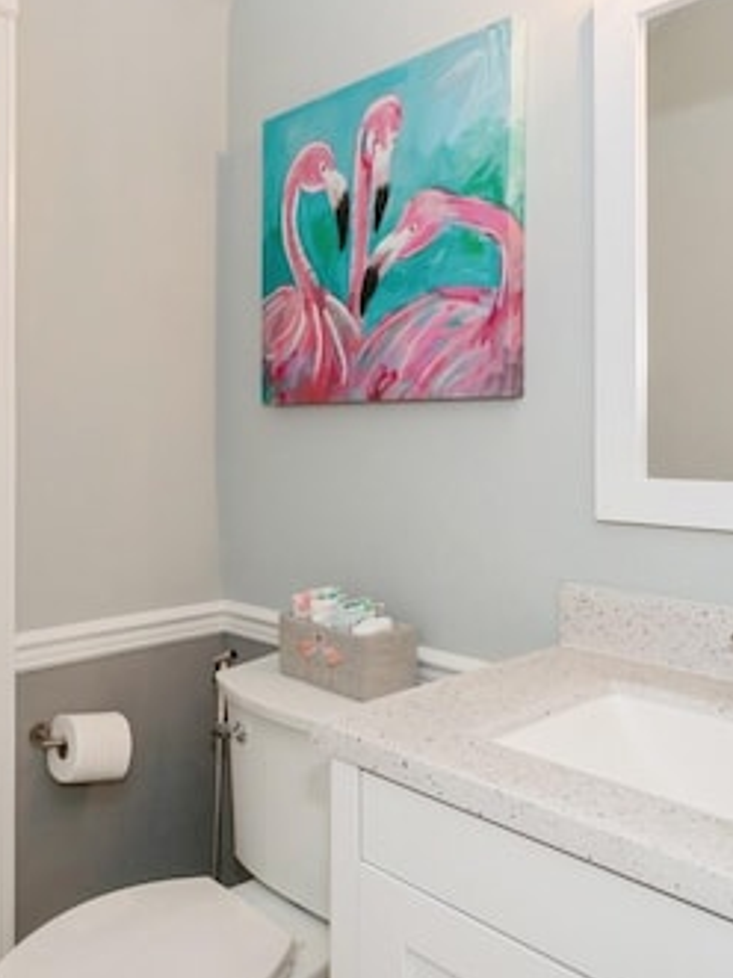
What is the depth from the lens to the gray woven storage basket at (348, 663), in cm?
141.7
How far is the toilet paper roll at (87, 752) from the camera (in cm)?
160.1
